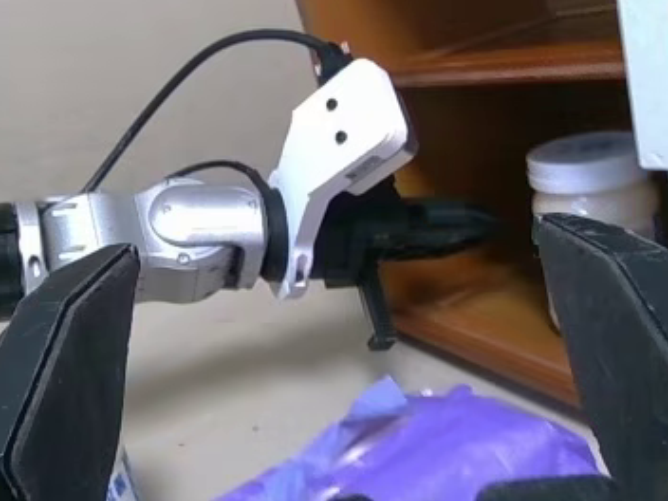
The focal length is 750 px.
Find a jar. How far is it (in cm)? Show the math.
Position in the image: (587, 173)
Opposite edges: (532, 185), (655, 185)
Size in the image = 655 − 532 = 123 px
Real size ≈ 5.6 cm
Depth = focal length × real size ÷ size in the image = 750 × 5.6 ÷ 123 = 34.1 cm
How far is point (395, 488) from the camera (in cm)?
24.3
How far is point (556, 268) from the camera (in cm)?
10.4
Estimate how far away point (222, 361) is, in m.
0.491
